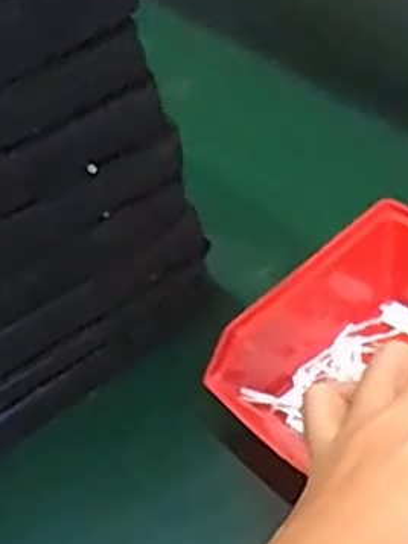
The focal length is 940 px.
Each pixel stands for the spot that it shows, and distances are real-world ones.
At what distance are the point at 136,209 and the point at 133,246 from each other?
0.020 m

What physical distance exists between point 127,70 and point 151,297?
0.126 metres

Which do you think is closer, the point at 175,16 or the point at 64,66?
the point at 64,66

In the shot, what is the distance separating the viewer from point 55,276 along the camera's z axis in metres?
0.434

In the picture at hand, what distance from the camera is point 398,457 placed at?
0.289 m

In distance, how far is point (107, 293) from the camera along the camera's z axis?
0.460 metres

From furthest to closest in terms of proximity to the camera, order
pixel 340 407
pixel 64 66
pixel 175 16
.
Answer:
pixel 175 16 → pixel 64 66 → pixel 340 407

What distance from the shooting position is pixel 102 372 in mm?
482

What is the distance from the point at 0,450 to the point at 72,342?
6.3 cm

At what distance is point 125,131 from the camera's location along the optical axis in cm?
41.6

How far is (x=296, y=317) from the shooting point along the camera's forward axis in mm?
486

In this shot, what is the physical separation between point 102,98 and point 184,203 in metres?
0.082

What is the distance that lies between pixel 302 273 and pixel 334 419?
0.116 m

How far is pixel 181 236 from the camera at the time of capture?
0.473 meters

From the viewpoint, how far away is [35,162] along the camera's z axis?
15.45 inches

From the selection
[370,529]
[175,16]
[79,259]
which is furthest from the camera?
[175,16]

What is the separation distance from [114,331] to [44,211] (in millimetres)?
89

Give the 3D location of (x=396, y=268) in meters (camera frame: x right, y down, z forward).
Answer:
(0.103, -0.002, 0.498)

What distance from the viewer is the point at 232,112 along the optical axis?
755 mm

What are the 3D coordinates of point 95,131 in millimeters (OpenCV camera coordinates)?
(-45, -59, 404)

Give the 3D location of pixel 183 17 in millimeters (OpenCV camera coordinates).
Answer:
(-15, -196, 745)

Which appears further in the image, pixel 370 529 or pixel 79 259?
pixel 79 259

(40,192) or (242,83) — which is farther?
(242,83)
